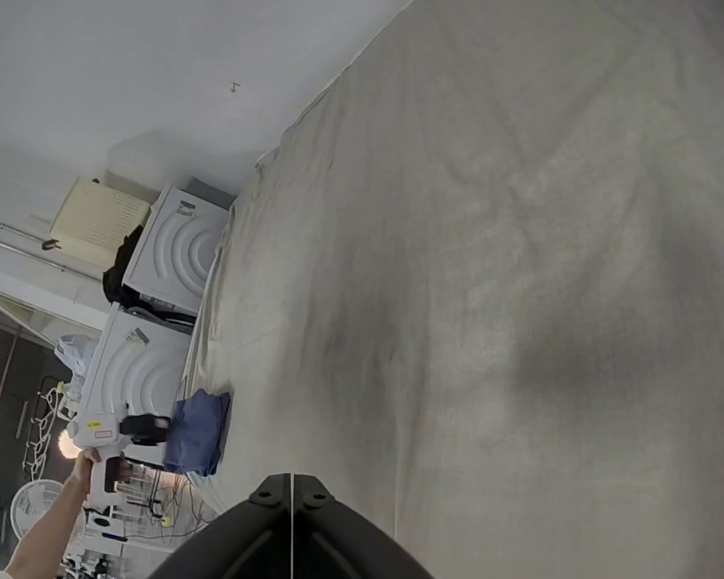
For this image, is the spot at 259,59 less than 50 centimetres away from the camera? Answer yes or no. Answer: No
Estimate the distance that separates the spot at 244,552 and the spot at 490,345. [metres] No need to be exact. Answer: 0.21 metres
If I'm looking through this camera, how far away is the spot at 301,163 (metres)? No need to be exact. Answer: 0.76 metres
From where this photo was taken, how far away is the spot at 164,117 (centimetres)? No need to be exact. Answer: 115 centimetres
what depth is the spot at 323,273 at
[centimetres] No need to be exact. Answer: 45 centimetres
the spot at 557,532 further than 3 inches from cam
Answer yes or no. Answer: Yes
